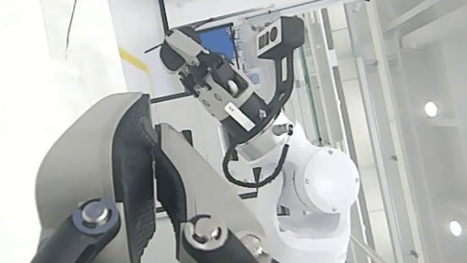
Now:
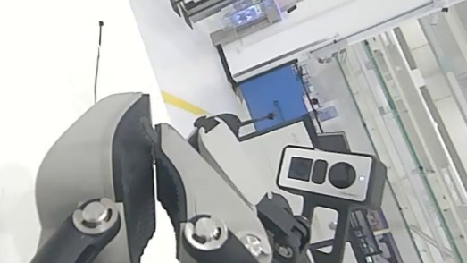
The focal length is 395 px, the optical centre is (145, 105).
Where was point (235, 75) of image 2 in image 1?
[172, 29]
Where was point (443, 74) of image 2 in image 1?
[354, 58]
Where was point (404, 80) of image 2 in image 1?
[321, 59]
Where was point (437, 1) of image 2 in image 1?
out of view
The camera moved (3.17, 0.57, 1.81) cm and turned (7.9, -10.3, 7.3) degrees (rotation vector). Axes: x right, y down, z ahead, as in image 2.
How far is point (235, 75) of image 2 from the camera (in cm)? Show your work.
In image 1: (172, 29)
Lens distortion: small
Corrected for the turn = (172, 29) rotated by (-7.9, 10.3, -7.3) degrees = (237, 76)
Disparity in x = 237 - 235 = 2 px, too small to triangulate
Estimated depth ≈ 347.5 cm
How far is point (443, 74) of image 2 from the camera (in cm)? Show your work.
In image 1: (354, 58)
Lens distortion: small
Corrected for the turn = (354, 58) rotated by (-7.9, 10.3, -7.3) degrees = (447, 76)
Disparity in x = 447 - 443 = 4 px, too small to triangulate
Estimated depth ≈ 390.4 cm
